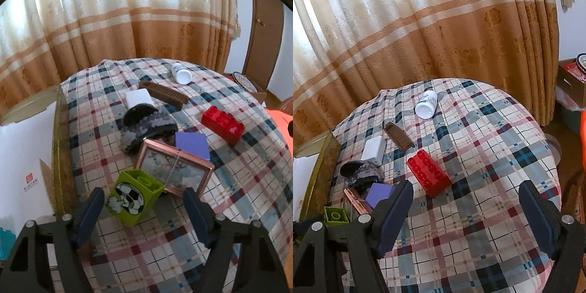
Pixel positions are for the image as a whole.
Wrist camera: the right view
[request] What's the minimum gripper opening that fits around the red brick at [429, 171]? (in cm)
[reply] 3.2 cm
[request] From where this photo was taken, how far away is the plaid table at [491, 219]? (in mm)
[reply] 154 mm
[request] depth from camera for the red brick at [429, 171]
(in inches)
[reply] 8.2 in
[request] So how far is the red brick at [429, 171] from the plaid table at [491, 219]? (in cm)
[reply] 9.4 cm
